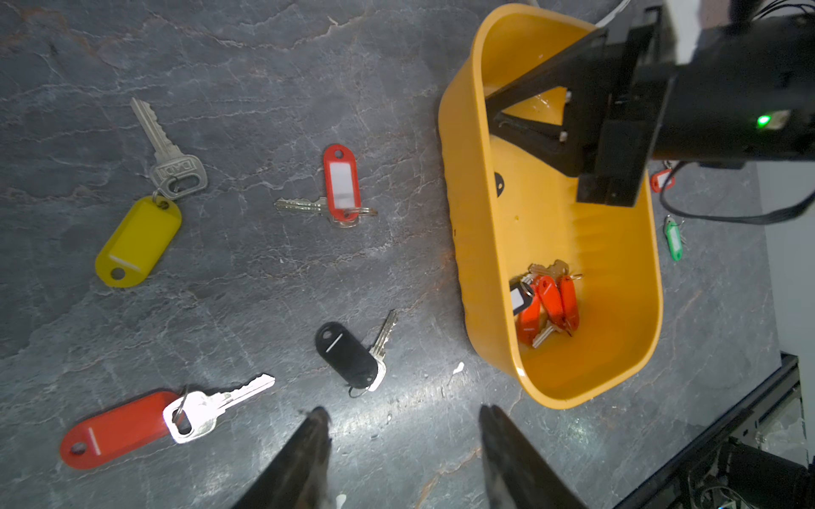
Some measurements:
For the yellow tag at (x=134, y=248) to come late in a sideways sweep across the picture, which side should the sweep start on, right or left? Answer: right
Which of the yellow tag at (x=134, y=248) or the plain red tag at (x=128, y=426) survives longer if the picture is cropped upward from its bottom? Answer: the yellow tag
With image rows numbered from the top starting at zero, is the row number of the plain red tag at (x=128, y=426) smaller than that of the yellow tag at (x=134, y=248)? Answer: no
